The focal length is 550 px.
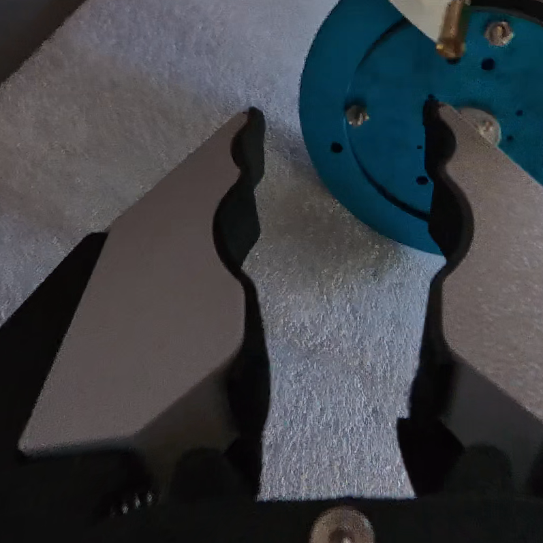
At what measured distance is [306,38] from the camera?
21.2 centimetres

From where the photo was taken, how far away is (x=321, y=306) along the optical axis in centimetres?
18.3

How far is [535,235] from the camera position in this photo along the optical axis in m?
0.087

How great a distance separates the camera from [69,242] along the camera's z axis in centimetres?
15.4

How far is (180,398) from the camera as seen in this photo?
0.240ft

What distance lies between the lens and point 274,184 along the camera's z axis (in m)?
0.187
